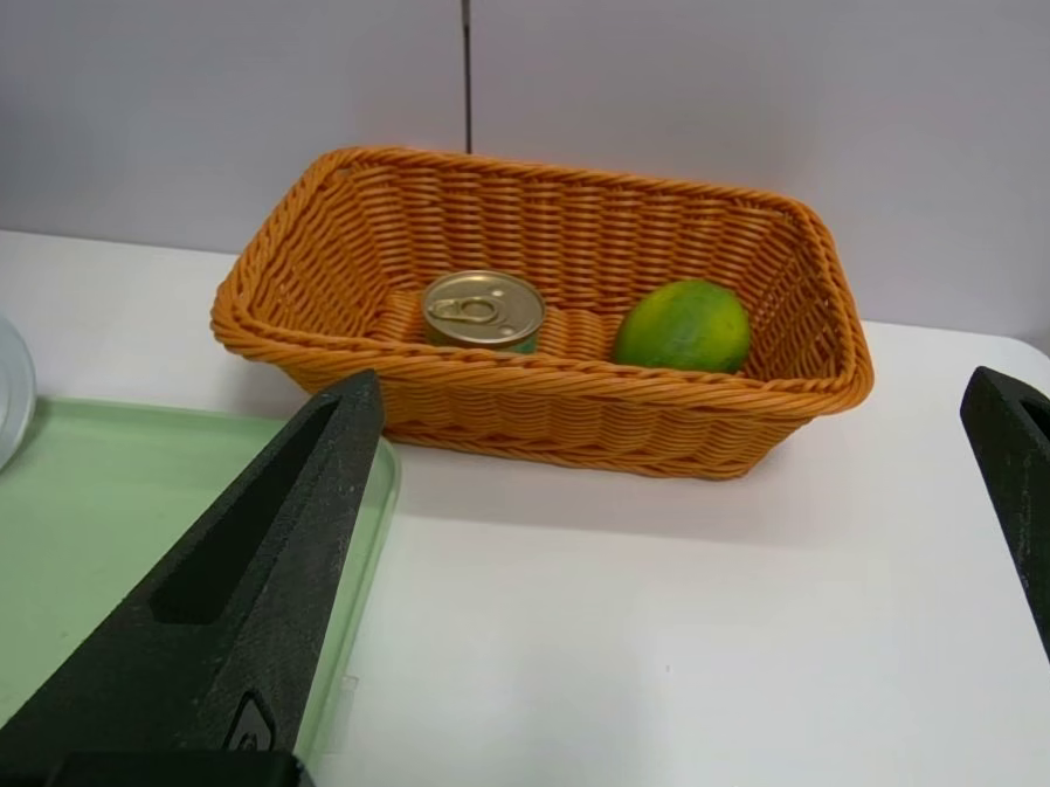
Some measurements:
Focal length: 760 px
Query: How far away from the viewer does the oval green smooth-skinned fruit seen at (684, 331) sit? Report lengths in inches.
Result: 15.2 in
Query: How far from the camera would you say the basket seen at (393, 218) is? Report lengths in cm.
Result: 46.5 cm
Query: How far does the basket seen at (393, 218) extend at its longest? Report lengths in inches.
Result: 11.7 in
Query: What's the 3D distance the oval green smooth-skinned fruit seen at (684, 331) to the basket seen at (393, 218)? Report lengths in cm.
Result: 20.4 cm
